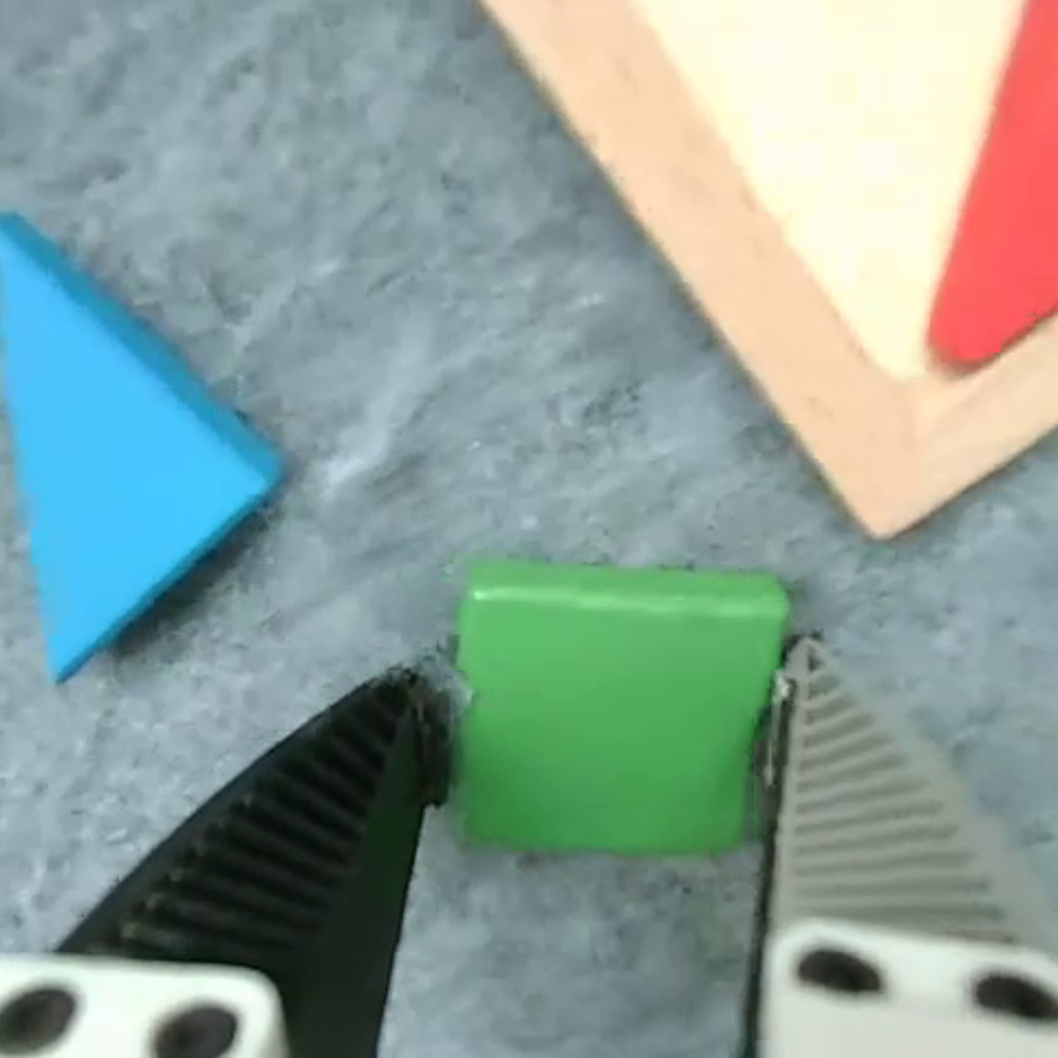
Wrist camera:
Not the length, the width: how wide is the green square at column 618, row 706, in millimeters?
Just about 34 mm.
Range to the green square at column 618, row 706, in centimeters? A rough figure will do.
The green square at column 618, row 706 sits about 11 cm away.
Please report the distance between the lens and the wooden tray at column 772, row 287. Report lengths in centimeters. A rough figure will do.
About 9 cm from the camera.
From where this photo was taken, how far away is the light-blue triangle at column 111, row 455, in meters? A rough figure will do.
0.10 m.
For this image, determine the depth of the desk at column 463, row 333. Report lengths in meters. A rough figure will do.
It's about 0.10 m away.
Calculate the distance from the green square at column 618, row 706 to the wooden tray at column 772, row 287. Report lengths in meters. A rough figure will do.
They're about 0.05 m apart.
